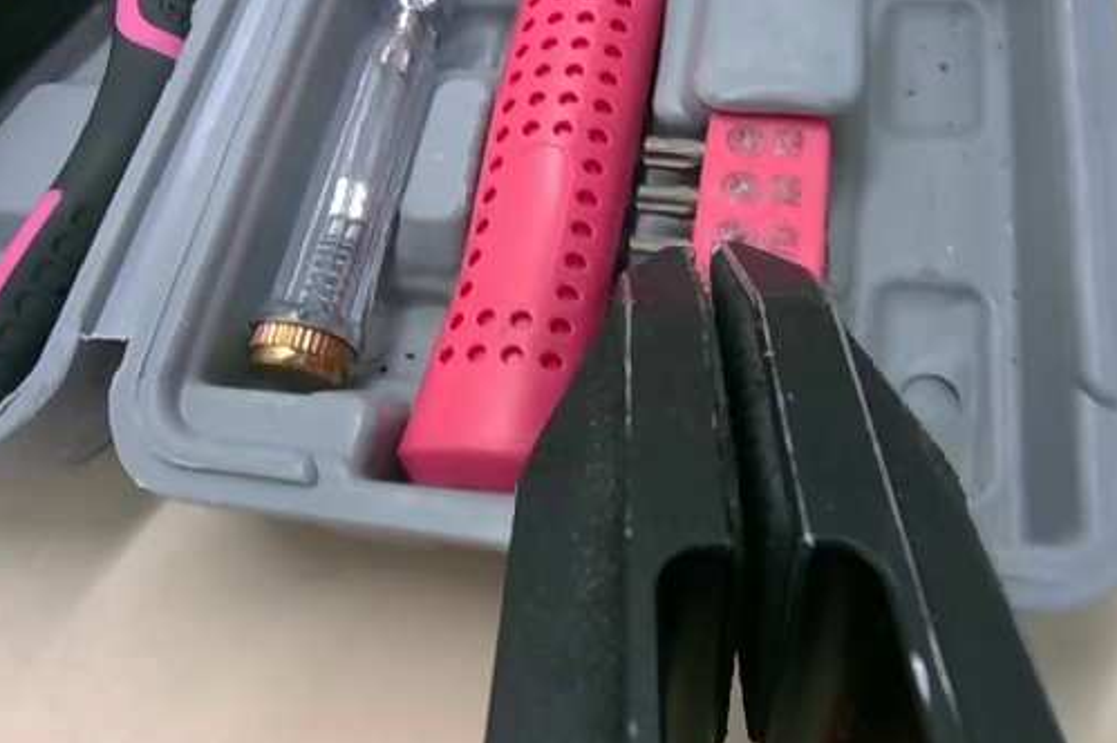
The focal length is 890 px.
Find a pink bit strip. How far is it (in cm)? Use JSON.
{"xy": [757, 182], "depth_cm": 11.3}
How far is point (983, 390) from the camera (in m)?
0.107
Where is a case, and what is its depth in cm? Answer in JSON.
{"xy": [1059, 321], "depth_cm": 10.2}
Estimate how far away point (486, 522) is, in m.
0.095
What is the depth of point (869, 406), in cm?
6.8
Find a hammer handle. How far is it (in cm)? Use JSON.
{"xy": [547, 168], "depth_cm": 11.5}
